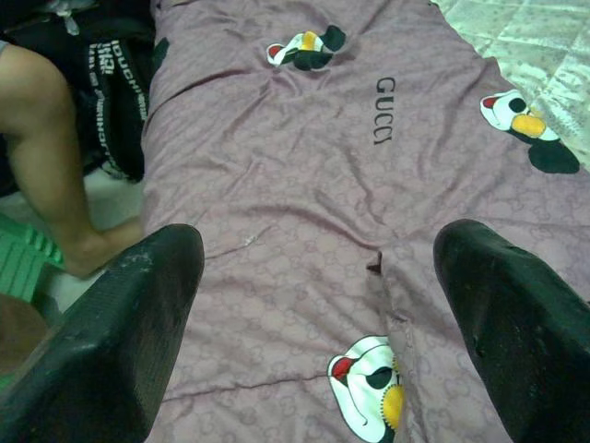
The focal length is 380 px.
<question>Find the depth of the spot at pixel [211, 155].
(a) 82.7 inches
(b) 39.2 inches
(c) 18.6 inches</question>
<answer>(c) 18.6 inches</answer>
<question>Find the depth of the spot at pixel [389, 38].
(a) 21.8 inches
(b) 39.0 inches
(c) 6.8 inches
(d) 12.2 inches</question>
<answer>(a) 21.8 inches</answer>
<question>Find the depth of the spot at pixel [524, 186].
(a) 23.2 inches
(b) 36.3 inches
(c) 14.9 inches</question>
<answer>(c) 14.9 inches</answer>
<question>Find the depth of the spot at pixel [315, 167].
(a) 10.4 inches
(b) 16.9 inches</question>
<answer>(b) 16.9 inches</answer>
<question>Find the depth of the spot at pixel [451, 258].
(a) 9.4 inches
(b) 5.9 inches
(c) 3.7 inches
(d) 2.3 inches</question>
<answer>(c) 3.7 inches</answer>
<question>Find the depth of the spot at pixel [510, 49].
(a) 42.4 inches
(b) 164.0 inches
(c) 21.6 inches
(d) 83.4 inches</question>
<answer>(c) 21.6 inches</answer>
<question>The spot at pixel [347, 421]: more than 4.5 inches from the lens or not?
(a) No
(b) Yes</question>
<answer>(b) Yes</answer>
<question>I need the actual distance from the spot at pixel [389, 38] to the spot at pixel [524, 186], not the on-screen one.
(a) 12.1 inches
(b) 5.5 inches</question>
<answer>(a) 12.1 inches</answer>
